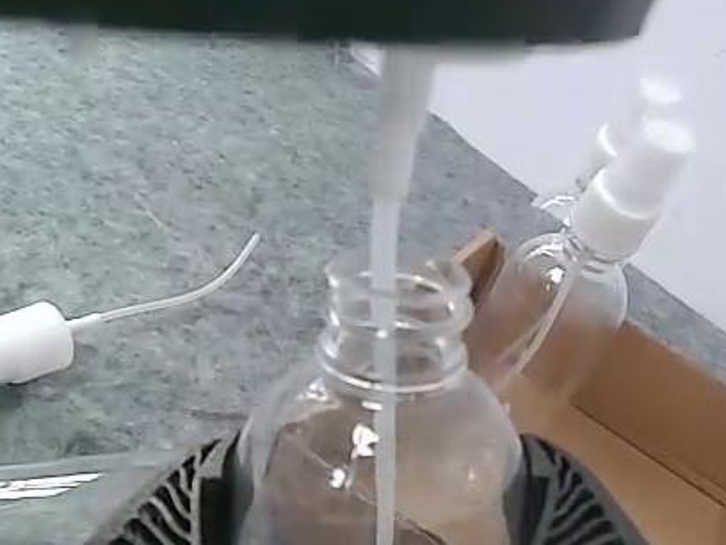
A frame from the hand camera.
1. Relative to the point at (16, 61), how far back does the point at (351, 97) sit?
110mm
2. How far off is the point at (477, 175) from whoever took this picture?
500mm
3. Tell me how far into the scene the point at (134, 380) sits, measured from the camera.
277mm
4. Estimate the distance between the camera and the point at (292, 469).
116mm
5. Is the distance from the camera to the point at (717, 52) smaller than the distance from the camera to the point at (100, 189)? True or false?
false
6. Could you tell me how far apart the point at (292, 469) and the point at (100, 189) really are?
267mm
